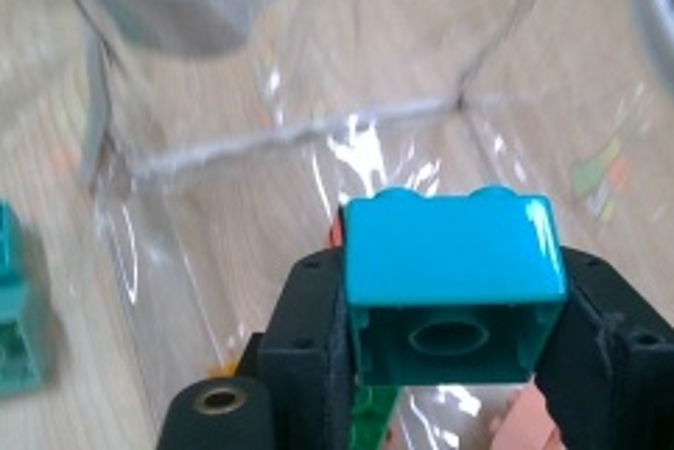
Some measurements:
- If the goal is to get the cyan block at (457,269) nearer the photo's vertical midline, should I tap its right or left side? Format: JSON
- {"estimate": "right"}
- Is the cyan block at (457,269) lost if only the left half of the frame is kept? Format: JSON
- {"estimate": "yes"}
